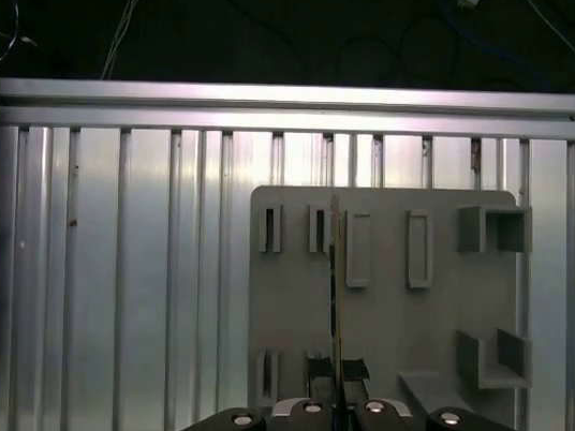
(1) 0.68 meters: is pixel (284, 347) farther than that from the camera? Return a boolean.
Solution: false
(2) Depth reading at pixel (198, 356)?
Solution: 0.334 meters
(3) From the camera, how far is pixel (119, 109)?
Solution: 0.339 meters
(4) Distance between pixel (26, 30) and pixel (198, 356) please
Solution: 1.253 meters
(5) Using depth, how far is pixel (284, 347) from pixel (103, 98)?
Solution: 0.241 meters
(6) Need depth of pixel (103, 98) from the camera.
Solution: 0.339 meters
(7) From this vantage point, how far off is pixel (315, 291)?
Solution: 0.326 meters
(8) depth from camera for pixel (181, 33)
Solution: 1.193 meters
